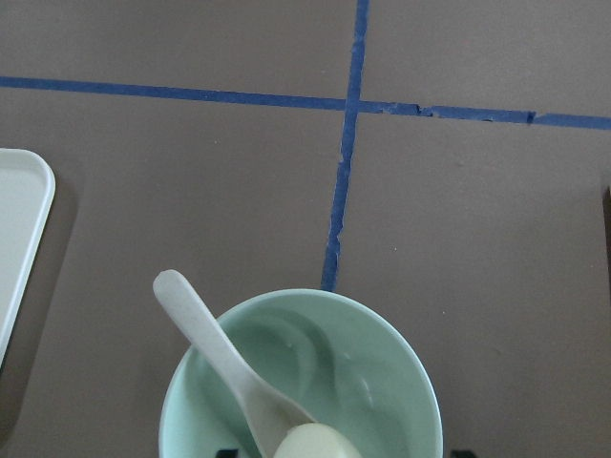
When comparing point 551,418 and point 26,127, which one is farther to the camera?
point 26,127

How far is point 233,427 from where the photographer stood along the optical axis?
0.25 metres

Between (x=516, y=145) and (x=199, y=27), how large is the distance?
0.27 m

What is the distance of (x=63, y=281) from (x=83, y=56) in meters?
0.19

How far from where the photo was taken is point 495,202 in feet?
0.97

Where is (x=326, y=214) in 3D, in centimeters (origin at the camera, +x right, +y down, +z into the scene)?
(1.3, -0.9, 30.6)

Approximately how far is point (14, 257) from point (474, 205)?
0.32 m

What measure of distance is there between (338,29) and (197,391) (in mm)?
287

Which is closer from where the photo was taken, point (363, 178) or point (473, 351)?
point (473, 351)

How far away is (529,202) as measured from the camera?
29.5 cm

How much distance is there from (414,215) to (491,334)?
8.9 cm

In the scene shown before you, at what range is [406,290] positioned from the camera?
0.28m

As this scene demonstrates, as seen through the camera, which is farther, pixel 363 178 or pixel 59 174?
pixel 59 174

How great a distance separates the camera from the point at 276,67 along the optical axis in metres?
0.35

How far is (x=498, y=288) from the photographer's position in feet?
0.92

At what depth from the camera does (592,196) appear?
0.958ft

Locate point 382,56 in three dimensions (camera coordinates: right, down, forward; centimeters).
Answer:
(5.9, -13.2, 34.2)

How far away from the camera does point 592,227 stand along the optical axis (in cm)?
28.6

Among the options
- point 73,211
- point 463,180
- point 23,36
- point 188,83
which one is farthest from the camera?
point 23,36

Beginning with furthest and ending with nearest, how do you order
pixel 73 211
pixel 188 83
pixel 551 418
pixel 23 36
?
pixel 23 36
pixel 188 83
pixel 73 211
pixel 551 418

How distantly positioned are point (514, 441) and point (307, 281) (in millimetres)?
152

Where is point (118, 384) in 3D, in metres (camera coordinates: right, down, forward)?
(-0.120, 0.100, 0.282)

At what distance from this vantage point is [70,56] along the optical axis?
0.37 metres
